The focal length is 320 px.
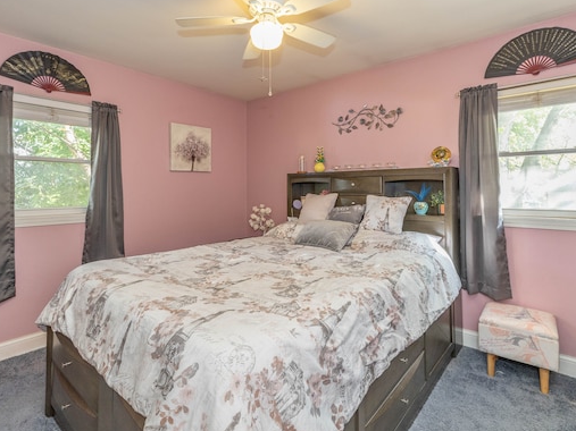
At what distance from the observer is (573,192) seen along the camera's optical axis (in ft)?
8.03

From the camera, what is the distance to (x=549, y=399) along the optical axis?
2130mm

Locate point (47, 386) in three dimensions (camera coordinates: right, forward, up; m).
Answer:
(-1.47, 1.98, -1.04)

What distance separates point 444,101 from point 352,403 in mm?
2684

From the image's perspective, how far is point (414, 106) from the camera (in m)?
3.06

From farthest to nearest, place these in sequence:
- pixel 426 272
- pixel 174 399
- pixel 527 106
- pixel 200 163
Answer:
1. pixel 200 163
2. pixel 527 106
3. pixel 426 272
4. pixel 174 399

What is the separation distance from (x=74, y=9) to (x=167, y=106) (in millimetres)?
1445

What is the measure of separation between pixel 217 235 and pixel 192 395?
134 inches

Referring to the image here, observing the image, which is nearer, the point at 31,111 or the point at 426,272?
the point at 426,272

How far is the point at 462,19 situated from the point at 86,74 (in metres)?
3.33

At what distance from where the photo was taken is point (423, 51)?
292cm

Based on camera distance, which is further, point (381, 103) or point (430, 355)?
point (381, 103)

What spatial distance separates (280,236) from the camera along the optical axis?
10.3ft

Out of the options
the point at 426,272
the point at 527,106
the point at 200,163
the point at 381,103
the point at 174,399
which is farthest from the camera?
the point at 200,163

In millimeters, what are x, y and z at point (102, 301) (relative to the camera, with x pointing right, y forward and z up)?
(-875, 1516, -403)

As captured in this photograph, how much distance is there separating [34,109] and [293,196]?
263 cm

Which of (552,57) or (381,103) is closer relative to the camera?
(552,57)

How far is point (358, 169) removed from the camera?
343 cm

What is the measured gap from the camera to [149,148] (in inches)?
139

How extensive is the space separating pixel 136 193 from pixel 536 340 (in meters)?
3.71

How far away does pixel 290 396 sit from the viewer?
1022 millimetres

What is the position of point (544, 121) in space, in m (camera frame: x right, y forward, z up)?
(2.06, 2.54, 0.76)

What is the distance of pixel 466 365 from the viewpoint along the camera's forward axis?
8.38ft
